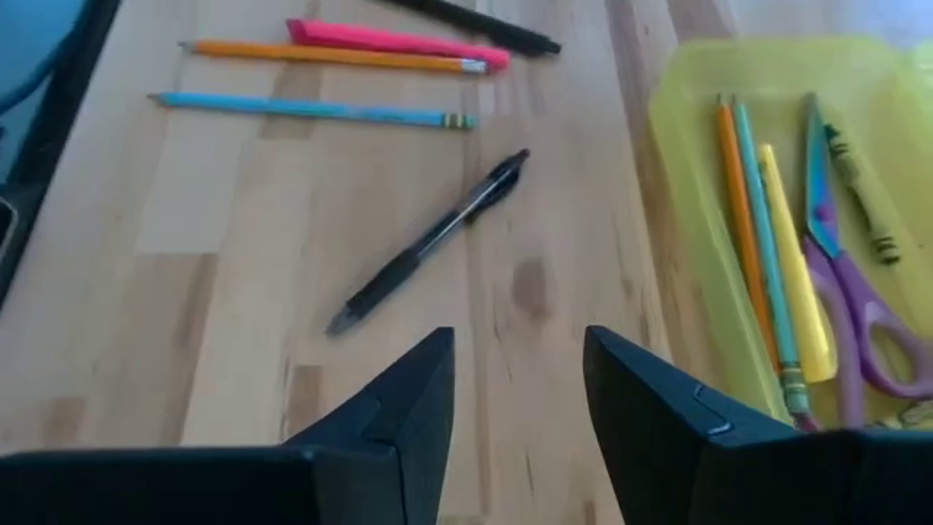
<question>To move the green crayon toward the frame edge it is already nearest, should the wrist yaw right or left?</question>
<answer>Left.</answer>
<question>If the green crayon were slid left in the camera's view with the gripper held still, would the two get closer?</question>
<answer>Yes.</answer>
